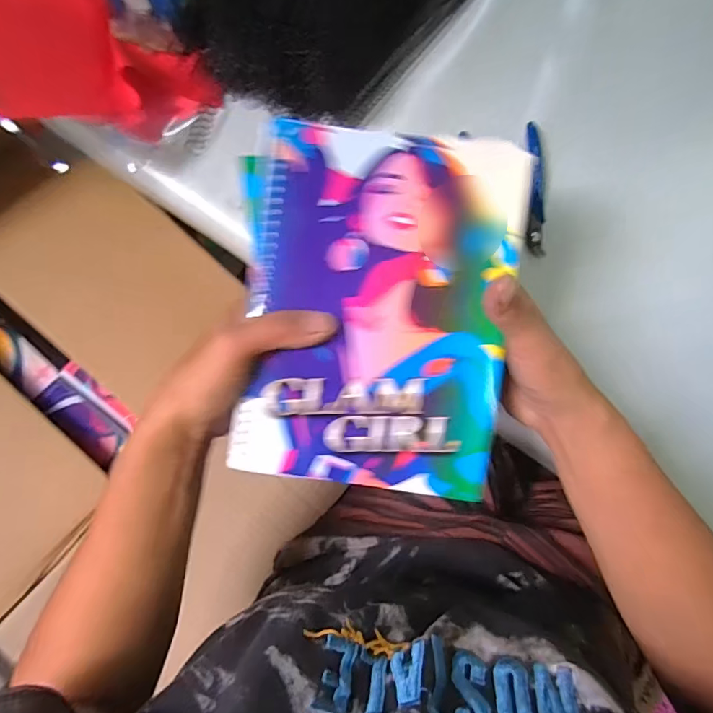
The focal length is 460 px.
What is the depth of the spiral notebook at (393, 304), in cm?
26.3
